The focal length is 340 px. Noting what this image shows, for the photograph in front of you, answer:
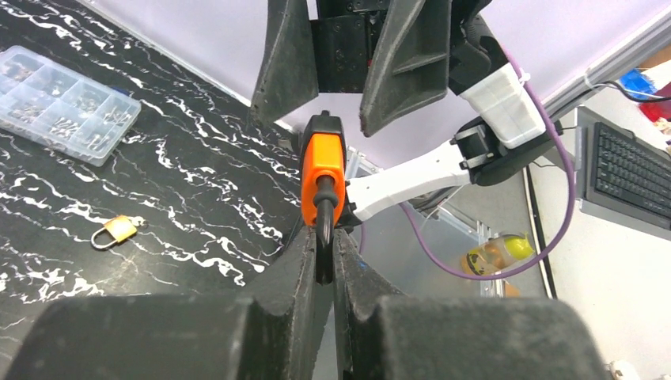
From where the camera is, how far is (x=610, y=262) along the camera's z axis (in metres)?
2.18

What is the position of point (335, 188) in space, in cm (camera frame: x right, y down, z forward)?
(0.3, -0.2, 15.5)

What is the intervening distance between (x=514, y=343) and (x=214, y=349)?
2.7 centimetres

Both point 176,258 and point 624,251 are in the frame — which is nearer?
point 176,258

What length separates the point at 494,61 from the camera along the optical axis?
0.33 metres

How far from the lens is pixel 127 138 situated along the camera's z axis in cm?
60.4

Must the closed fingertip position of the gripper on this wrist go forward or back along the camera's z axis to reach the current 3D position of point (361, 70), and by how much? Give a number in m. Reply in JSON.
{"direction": "forward", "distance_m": 0.084}

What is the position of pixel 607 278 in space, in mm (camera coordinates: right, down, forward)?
(1769, 540, 2146)

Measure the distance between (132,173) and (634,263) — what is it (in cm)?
267.8

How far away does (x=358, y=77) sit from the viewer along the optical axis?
23.7 centimetres

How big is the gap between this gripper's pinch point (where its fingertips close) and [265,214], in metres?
0.53

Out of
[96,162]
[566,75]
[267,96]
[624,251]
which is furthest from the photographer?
[624,251]

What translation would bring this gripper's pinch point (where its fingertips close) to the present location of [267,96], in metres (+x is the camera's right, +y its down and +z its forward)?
(-0.033, -0.073, 0.046)

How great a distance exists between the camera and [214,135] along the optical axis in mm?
704

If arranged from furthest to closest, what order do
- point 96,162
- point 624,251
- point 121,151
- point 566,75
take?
point 624,251 > point 566,75 > point 121,151 > point 96,162

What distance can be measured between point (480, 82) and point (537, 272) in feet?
8.50

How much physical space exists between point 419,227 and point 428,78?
2.335 feet

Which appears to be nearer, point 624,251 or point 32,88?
point 32,88

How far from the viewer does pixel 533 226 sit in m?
2.79

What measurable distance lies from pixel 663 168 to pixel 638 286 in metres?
1.77

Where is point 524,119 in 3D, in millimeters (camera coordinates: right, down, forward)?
(244, -93, 425)

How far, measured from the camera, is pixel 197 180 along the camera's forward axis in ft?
2.07

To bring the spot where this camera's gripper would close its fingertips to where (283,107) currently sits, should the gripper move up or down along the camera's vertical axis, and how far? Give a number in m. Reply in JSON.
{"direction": "up", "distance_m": 0.071}

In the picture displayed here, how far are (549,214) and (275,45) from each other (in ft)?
10.50

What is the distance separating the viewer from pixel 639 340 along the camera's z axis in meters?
1.85

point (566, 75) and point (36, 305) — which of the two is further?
point (566, 75)

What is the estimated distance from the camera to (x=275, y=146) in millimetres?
773
